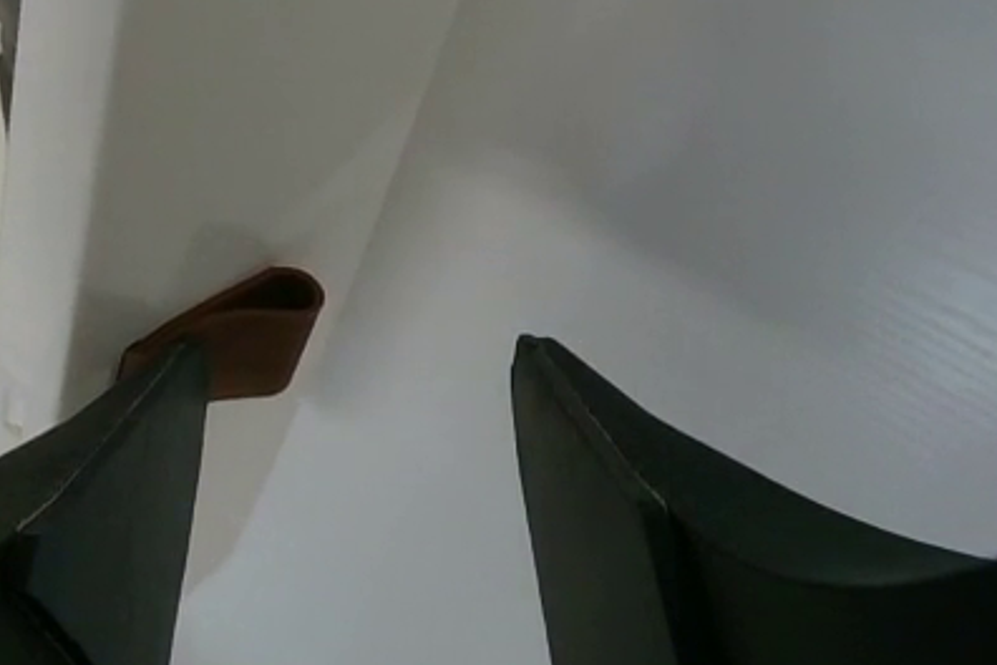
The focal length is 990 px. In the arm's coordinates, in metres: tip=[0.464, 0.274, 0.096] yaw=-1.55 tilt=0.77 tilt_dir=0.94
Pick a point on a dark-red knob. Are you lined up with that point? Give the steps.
Dark-red knob: at (227, 343)
Spot straight below the gripper: (636, 158)
Offset right in the picture ≈ -0.021 m
Offset up in the picture ≈ -0.004 m
Picture right, in the arm's axes = (cos(yaw), sin(yaw)) = (cos(-1.55), sin(-1.55)) = (0.021, -1.000)
Picture up, in the arm's axes = (-sin(yaw), cos(yaw)) = (1.000, 0.021)
Move = offset right * picture right + offset up * picture up = -0.021 * (0.021, -1.000) + (-0.004) * (1.000, 0.021) = (-0.004, 0.021) m
Goal = tip + move = (0.464, 0.274) + (-0.004, 0.021) = (0.460, 0.295) m
Distance to move = sqrt((-0.004)^2 + 0.021^2) = 0.021 m
Lined up (within 0.02 m)? 0.021 >= 0.02, so no
